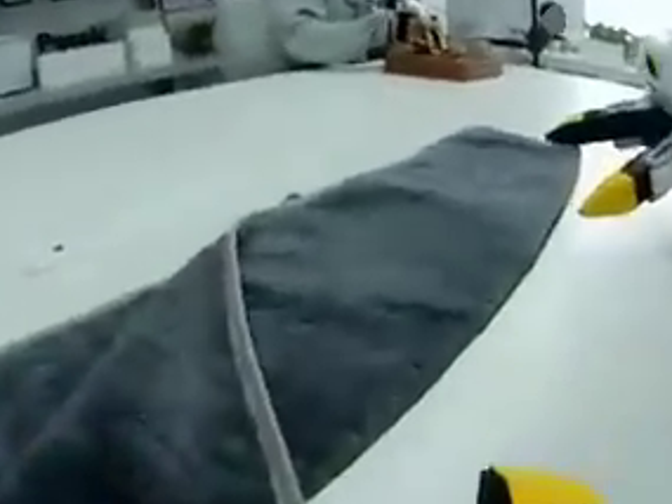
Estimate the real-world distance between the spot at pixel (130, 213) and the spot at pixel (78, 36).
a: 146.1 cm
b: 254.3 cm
b
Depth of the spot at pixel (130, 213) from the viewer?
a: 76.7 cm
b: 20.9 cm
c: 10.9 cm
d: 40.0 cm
d
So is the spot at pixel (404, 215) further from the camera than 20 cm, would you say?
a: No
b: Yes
b
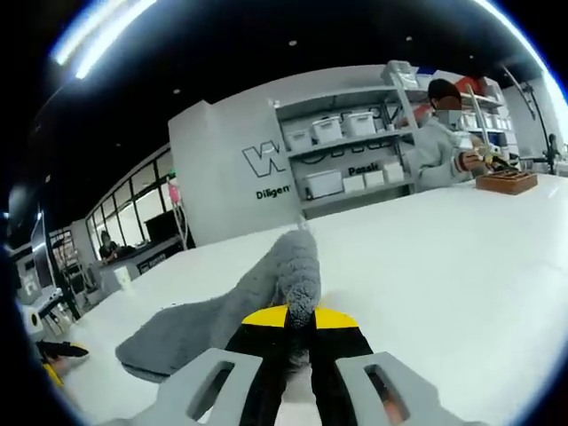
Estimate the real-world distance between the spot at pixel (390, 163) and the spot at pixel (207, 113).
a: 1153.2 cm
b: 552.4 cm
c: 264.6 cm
c
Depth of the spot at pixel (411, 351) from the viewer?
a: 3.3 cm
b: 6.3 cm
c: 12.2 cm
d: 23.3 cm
c
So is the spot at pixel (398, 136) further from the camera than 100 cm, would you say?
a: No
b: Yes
b
